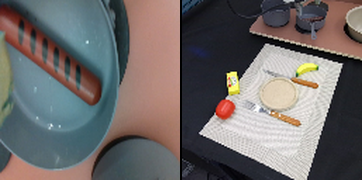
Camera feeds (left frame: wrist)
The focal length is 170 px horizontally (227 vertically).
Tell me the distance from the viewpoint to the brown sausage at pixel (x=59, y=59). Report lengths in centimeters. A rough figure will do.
14 cm.
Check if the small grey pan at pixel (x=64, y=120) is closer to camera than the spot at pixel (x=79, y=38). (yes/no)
No.
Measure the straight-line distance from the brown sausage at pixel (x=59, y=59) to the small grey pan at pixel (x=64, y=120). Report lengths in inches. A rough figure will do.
2 in.
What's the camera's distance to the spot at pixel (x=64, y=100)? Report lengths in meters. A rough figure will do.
0.17 m.
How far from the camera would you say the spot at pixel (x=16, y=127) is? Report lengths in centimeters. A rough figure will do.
16 cm.
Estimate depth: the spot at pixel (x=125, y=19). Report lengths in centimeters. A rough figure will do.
15 cm.
